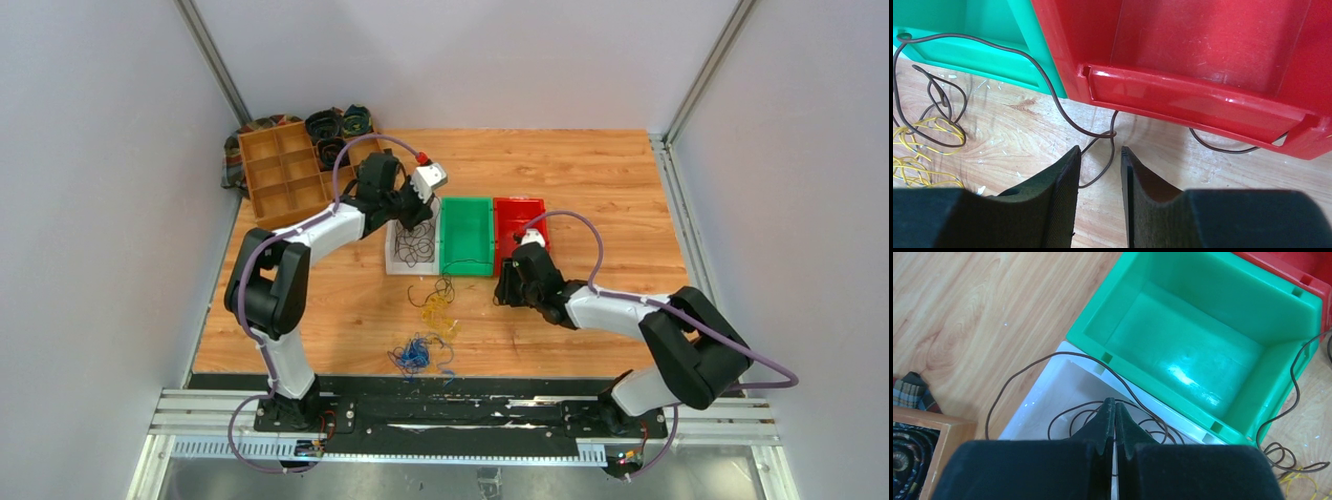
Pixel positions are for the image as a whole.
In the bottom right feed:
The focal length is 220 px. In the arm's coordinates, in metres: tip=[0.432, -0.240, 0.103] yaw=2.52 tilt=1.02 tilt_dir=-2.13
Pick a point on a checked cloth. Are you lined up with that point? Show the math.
Checked cloth: at (911, 388)
Where the gripper would land if lowered straight down: (1123, 408)
Gap right in the picture ~ -0.226 m
Gap up in the picture ~ 0.015 m
Picture right, in the arm's axes = (cos(yaw), sin(yaw)) = (cos(2.52), sin(2.52)) = (-0.813, 0.582)
Picture up, in the arm's axes = (-sin(yaw), cos(yaw)) = (-0.582, -0.813)
Move = gap right * picture right + gap up * picture up = -0.226 * (-0.813, 0.582) + 0.015 * (-0.582, -0.813) = (0.175, -0.144) m
New position = tip + move = (0.432, -0.240) + (0.175, -0.144) = (0.607, -0.384) m
Length of the move = sqrt(0.175**2 + (-0.144)**2) = 0.227 m
Lined up (within 0.02 m)? 0.227 >= 0.02, so no
